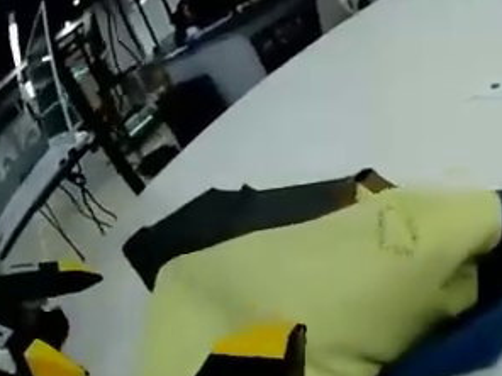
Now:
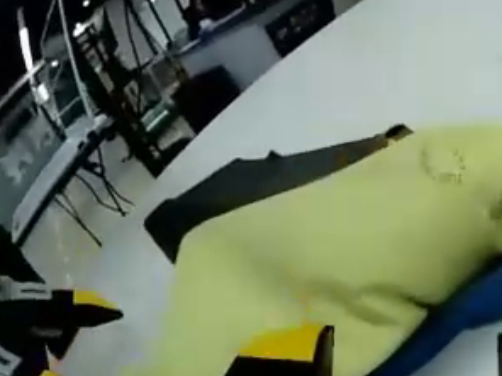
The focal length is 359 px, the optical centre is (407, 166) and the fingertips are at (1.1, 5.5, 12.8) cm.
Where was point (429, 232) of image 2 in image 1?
[387, 297]
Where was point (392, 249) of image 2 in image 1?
[347, 311]
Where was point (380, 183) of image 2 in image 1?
[345, 244]
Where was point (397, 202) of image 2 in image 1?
[359, 264]
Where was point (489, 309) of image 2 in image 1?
[438, 371]
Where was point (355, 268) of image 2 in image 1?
[318, 324]
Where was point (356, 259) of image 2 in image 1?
[316, 315]
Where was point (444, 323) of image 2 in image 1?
out of view
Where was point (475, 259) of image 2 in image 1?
[427, 322]
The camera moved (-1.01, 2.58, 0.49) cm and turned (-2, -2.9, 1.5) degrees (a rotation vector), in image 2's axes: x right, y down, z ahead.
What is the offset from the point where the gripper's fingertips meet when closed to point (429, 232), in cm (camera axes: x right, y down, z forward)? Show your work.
Same point in image 1: (387, 297)
Lens distortion: too large to triangulate
Depth ≈ 14.5 cm
Right of the camera = (x − centre x) × depth / focal length = (429 − 407) × 14.5 / 359 = 0.9 cm
Down from the camera = (y − centre y) × depth / focal length = (232 − 166) × 14.5 / 359 = 2.7 cm
From the fingertips = (right, down, depth) − fingertips = (0.9, 2.7, 14.5) − (1.1, 5.5, 12.8) = (-0.2, -2.8, 1.7) cm
Would the fingertips close on that exact spot? no
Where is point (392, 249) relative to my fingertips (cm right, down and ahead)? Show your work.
Same point in image 1: (347, 311)
Lens distortion: too large to triangulate
Depth ≈ 14.6 cm
Right of the camera = (x − centre x) × depth / focal length = (392 − 407) × 14.6 / 359 = -0.6 cm
Down from the camera = (y − centre y) × depth / focal length = (249 − 166) × 14.6 / 359 = 3.4 cm
From the fingertips = (right, down, depth) − fingertips = (-0.6, 3.4, 14.6) − (1.1, 5.5, 12.8) = (-1.7, -2.1, 1.8) cm
Would the fingertips close on that exact spot? no
